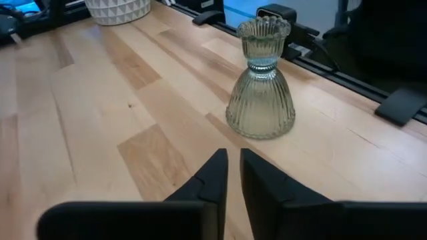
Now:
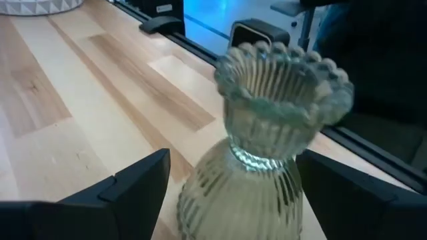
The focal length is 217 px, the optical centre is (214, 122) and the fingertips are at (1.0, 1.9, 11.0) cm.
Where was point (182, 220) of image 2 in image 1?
[230, 121]
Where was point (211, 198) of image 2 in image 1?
[243, 98]
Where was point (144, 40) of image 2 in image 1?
[197, 30]
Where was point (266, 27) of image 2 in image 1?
[279, 8]
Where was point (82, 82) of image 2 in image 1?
[163, 60]
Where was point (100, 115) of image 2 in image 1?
[178, 76]
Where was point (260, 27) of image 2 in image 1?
[275, 9]
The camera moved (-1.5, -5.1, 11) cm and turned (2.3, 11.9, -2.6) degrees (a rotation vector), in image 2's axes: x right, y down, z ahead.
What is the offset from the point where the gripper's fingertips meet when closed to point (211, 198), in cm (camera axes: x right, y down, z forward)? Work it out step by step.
Same point in image 1: (243, 98)
Lens distortion: small
With the camera's turn undone = (243, 98) rotated by (-2.3, -11.9, 2.6) degrees = (199, 107)
Parallax in y = 107 - 198 = -91 px
Pixels from centre = 107 - 122 = -15 px
Depth = (focal length · move down - pixels from centre · move ahead) / parallax = (217 · (-5.1) - (-15) · 11) / (-91) = (-1106.7 - (-165)) / (-91) = -941.7 / (-91) = 10.3 cm
Right of the camera = (x - centre x) · depth / focal length = (211 - 214) · 10.3 / 217 = -0.1 cm
Down from the camera = (y - centre y) · depth / focal length = (198 - 122) · 10.3 / 217 = 3.6 cm
Offset = (right, down, depth) - fingertips = (-0.1, 3.6, 10.3) - (1.0, 1.9, 11.0) = (-1.1, 1.7, -0.7) cm
If I closed now, would that point be between the fingertips? maybe
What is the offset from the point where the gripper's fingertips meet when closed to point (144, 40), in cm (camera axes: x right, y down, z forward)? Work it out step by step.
Same point in image 1: (197, 30)
Lens distortion: small
With the camera's turn undone = (197, 30) rotated by (-2.3, -11.9, 2.6) degrees = (155, 35)
Parallax in x = 155 - 144 = 11 px
Pixels from centre = 155 - 214 = -59 px
Depth = (focal length · move right - pixels from centre · move ahead) / parallax = (217 · (-1.5) - (-59) · 11) / 11 = (-325.5 - (-649)) / 11 = 323.5 / 11 = 29.4 cm
Right of the camera ≈ -9.6 cm
Down from the camera ≈ -11.3 cm
Offset = (right, down, depth) - fingertips = (-9.6, -11.3, 29.4) - (1.0, 1.9, 11.0) = (-10.6, -13.2, 18.4) cm
If I closed now, would that point be between the fingertips? no
